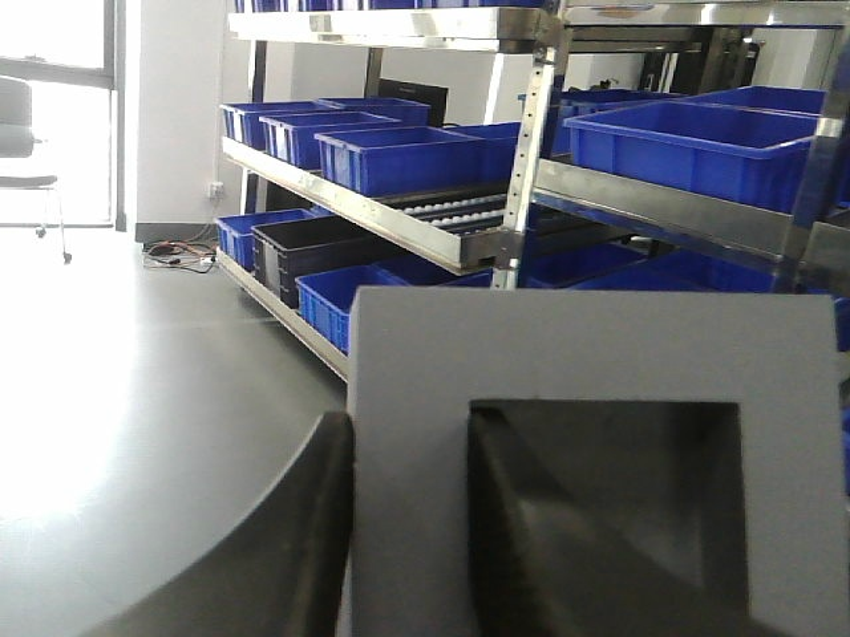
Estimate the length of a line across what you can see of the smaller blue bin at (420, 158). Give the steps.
True size ≈ 54.0 cm
Endpoints: (321, 167), (481, 153)
Size in pixels = √((481 - 321)² + (167 - 153)²) = 161 px
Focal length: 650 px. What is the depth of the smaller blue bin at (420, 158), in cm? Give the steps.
Distance from the camera = focal length · true size / size in pixels = 650 · 54.0 / 161 = 218.0 cm
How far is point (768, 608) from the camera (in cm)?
11.2
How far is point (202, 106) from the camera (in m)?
3.840
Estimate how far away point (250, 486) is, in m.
1.810
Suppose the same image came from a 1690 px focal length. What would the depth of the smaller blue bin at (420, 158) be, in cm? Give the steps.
Distance from the camera = focal length · true size / size in pixels = 1690 · 54.0 / 161 = 566.8 cm
